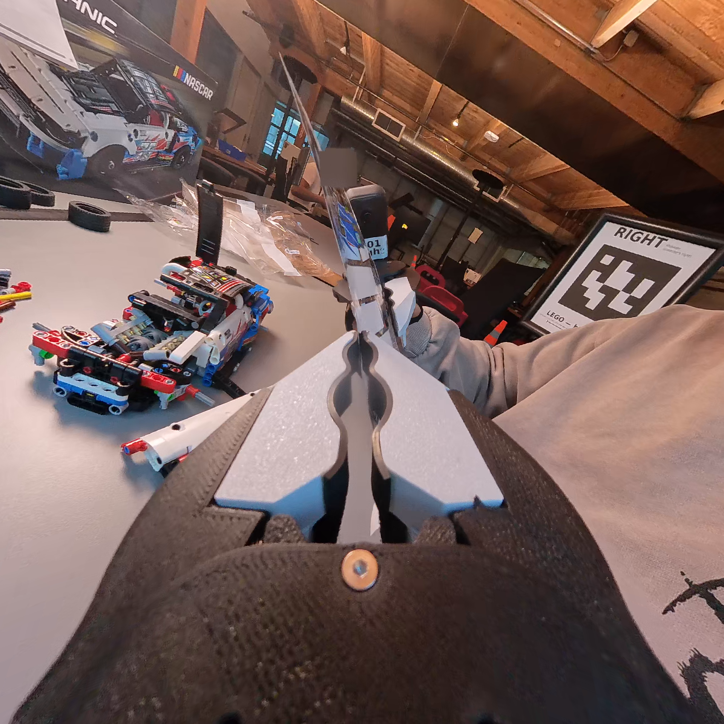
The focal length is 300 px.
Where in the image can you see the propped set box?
[98,117]

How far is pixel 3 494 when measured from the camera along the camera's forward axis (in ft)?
0.469

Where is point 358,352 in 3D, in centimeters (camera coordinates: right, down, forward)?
(-0.2, -0.4, 12.7)

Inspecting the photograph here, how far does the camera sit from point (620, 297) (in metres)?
0.647

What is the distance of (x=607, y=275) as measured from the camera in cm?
66.9

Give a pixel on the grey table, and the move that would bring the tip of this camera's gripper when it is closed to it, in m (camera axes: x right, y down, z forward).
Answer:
(78, 490), offset (-0.148, 0.081, 0.005)

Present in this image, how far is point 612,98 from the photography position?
10.019ft

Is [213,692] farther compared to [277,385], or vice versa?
[277,385]

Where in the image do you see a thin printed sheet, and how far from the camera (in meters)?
[354, 250], 0.163 meters

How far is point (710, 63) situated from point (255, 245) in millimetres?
4721

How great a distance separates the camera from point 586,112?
3.155 meters

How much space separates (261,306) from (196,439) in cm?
19.1

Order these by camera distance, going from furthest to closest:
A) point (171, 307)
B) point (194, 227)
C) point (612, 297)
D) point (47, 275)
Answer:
point (612, 297) > point (194, 227) > point (47, 275) > point (171, 307)

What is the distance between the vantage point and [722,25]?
2440 millimetres

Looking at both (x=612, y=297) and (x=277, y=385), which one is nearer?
(x=277, y=385)

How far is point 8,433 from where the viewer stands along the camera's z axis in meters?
0.165

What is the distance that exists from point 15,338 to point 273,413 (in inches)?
10.14

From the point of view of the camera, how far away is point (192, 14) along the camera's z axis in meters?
2.955

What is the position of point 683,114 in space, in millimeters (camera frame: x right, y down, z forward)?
(3227, -2485, 3049)

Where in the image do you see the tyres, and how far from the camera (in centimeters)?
(89,215), 39.8 centimeters

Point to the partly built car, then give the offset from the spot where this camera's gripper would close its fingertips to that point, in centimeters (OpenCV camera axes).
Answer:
(152, 337), offset (-16.3, -0.5, 8.4)

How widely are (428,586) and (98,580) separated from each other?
164 mm
